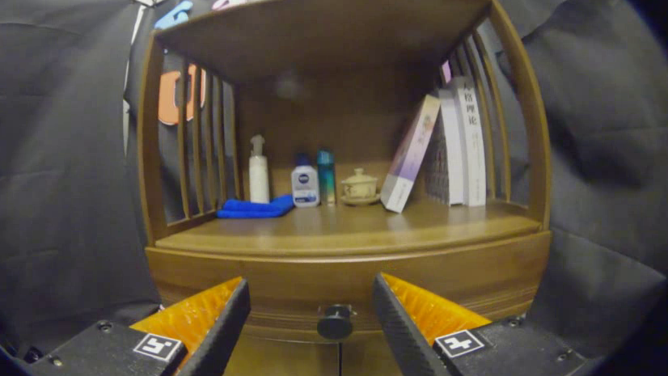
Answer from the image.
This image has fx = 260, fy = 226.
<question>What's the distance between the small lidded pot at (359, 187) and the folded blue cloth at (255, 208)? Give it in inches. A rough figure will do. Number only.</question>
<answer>9</answer>
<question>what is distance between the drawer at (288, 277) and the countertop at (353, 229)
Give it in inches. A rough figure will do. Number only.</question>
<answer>6</answer>
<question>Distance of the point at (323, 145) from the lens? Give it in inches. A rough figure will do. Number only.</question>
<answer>24</answer>
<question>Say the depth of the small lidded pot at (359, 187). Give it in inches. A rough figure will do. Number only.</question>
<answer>21</answer>
